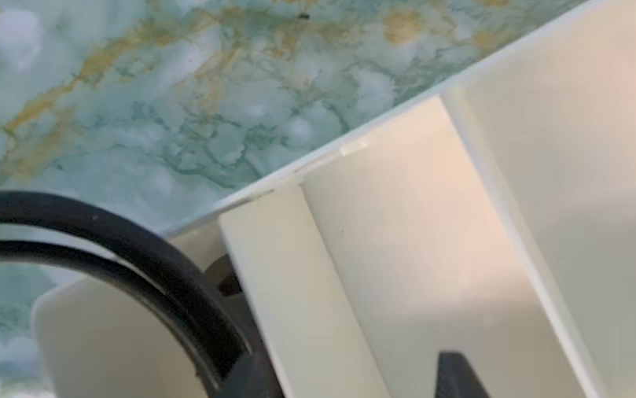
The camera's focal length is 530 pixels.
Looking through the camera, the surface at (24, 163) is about 10.2 inches away.
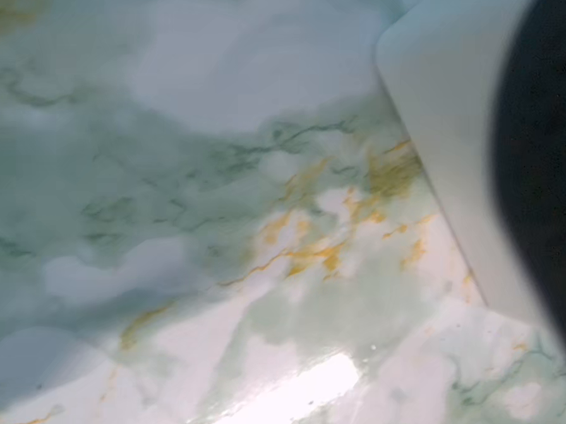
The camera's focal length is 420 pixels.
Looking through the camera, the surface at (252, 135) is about 4.9 inches away.
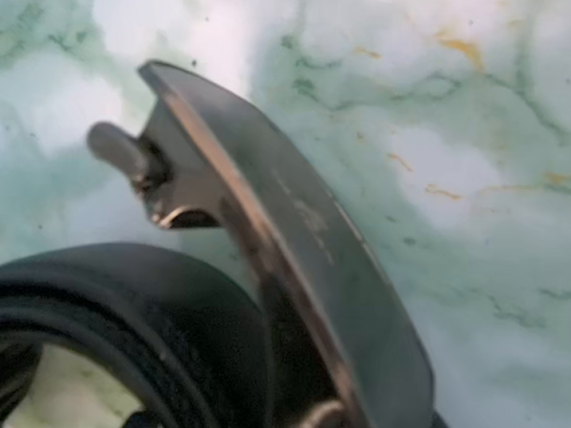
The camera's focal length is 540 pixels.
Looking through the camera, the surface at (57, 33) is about 5.5 inches away.
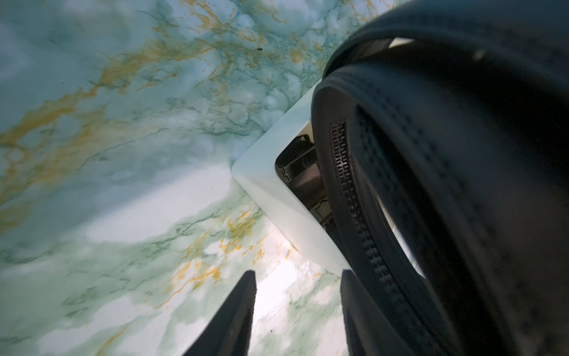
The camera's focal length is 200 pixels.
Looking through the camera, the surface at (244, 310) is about 3.2 inches away.
